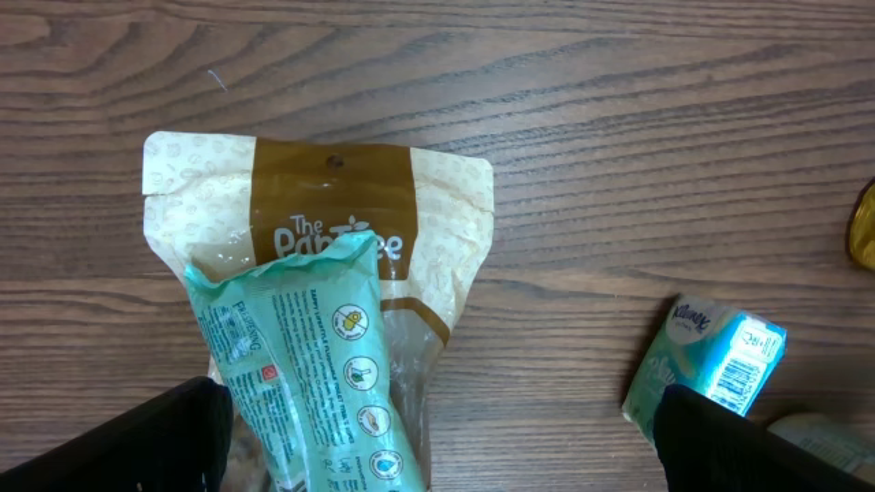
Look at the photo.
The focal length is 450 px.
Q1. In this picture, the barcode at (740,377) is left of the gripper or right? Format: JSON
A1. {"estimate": "right"}

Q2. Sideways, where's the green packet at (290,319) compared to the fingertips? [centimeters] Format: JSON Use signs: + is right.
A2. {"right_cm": -5.2}

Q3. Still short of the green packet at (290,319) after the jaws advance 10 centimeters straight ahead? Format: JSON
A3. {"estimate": false}

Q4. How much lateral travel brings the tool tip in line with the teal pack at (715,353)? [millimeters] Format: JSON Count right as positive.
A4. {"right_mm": 122}

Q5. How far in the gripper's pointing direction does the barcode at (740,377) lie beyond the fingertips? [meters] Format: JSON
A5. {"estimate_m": 0.076}

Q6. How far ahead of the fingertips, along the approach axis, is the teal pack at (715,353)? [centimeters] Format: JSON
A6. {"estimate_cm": 8.3}

